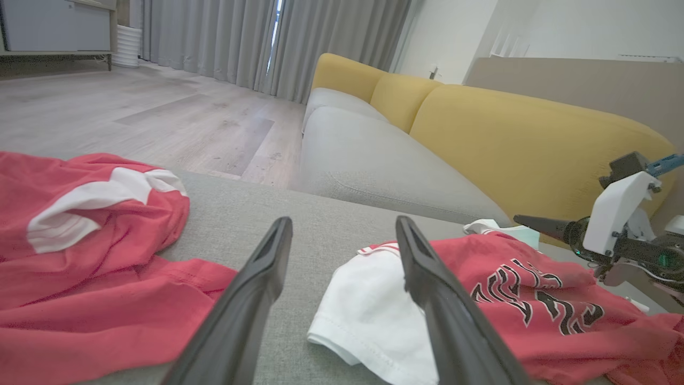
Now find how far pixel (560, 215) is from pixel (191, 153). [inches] ~56.2 in
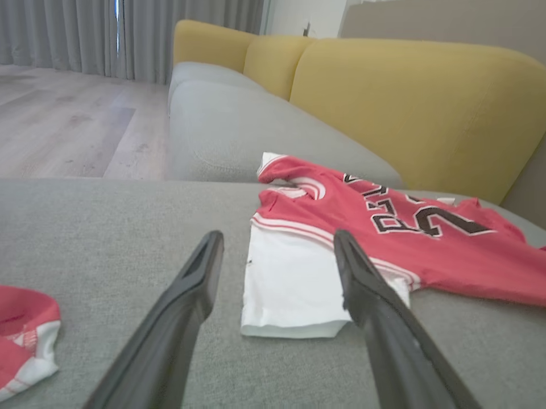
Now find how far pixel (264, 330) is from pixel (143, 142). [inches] ~60.4 in
